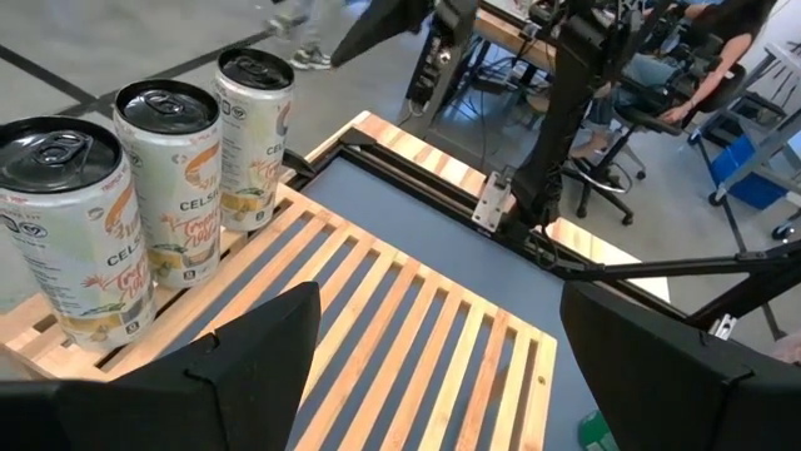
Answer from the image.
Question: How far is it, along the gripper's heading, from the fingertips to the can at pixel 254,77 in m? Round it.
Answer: about 0.21 m

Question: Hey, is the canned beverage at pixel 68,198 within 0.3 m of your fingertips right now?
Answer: yes

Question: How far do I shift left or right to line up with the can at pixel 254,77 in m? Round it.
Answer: left: 0.12 m

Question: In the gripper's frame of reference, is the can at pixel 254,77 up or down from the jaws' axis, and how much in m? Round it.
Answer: up: 0.06 m

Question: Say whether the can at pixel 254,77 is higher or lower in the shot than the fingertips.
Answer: higher

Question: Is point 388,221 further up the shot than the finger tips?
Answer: yes

